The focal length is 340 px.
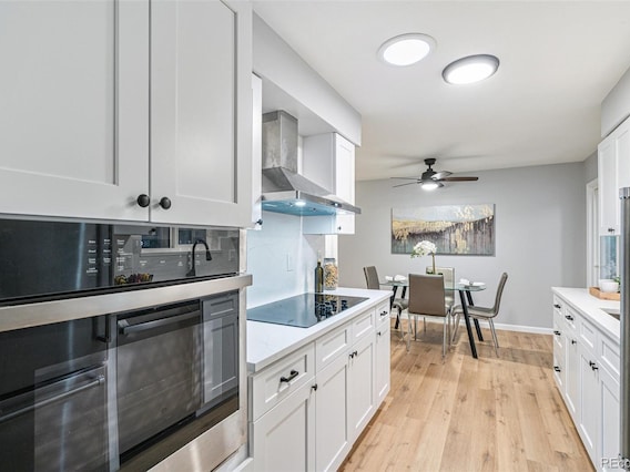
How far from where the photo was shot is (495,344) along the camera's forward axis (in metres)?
4.15

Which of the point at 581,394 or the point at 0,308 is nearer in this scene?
the point at 0,308

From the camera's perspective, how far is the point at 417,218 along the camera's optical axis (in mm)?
5770

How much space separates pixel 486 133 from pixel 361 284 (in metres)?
3.47

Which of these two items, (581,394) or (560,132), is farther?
(560,132)

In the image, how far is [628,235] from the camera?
2.28ft

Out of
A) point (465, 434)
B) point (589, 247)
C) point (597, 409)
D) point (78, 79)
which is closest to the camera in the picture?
point (78, 79)

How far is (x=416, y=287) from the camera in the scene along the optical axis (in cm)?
408

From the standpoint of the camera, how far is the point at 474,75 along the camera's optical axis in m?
2.18

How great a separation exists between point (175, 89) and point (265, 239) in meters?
1.52

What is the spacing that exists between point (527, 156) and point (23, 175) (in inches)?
205

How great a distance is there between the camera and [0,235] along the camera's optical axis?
581 millimetres

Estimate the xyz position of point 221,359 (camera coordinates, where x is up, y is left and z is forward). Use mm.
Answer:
(-383, 290, 1060)

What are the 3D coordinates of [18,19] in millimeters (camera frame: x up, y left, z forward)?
(375, 514, 596)

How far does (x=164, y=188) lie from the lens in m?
0.86

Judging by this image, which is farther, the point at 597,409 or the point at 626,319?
the point at 597,409

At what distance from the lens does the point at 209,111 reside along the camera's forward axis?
1.00m

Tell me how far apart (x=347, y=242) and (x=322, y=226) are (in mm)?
3676

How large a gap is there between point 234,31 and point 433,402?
9.91 ft

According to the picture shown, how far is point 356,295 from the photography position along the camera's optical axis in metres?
2.73

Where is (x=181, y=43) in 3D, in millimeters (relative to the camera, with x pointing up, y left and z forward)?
(509, 354, 908)

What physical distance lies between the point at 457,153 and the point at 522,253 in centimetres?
199

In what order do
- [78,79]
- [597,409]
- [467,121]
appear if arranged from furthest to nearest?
[467,121], [597,409], [78,79]
